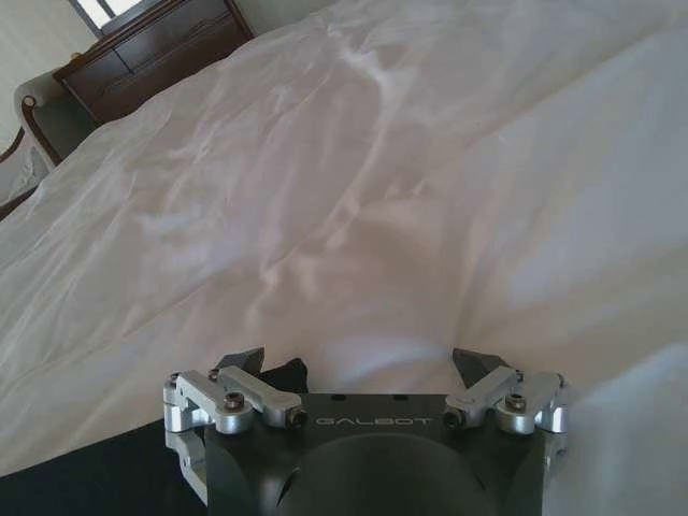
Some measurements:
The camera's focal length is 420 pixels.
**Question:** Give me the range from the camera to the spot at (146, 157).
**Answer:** 70.1cm

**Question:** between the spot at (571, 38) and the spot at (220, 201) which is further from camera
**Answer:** the spot at (220, 201)

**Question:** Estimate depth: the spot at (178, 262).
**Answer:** 38.8cm

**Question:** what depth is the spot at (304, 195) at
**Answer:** 37.7cm

